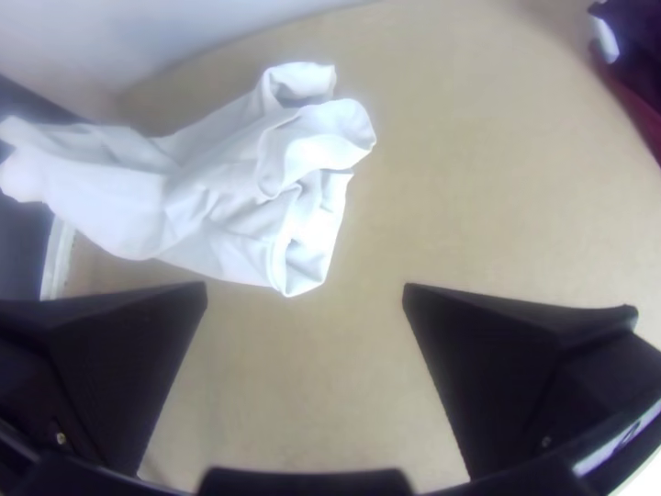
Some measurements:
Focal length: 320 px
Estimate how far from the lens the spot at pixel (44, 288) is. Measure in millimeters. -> around 675 mm
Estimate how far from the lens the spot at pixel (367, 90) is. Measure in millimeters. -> around 300 mm
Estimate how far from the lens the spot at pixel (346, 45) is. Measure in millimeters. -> around 327 mm
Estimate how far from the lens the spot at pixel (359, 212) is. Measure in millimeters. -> around 278 mm
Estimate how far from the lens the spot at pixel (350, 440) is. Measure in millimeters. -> around 236 mm
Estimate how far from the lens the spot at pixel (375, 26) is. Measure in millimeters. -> around 314 mm
